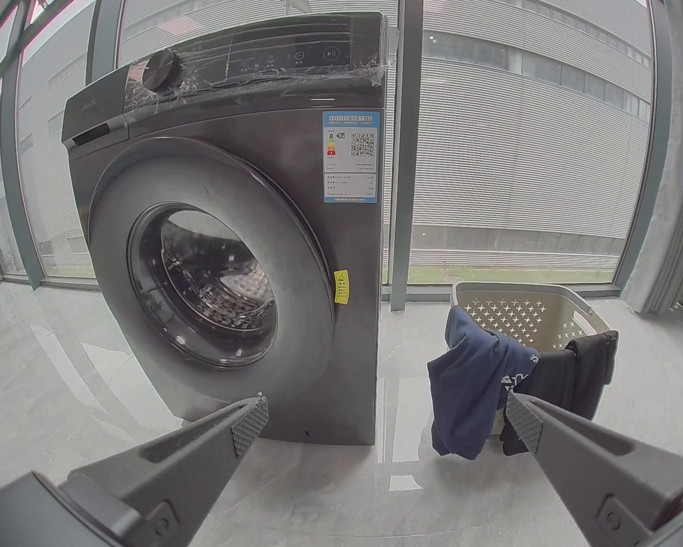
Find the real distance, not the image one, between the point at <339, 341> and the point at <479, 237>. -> 0.998 meters
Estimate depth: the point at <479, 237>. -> 1.111 meters
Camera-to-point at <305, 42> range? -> 0.234 meters
